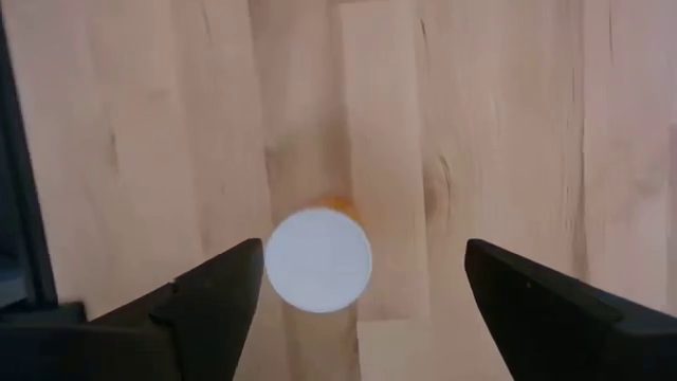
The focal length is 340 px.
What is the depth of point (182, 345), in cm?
6.0
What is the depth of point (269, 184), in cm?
20.5
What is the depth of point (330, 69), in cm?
19.5
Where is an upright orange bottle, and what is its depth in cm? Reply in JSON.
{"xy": [316, 259], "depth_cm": 14.3}
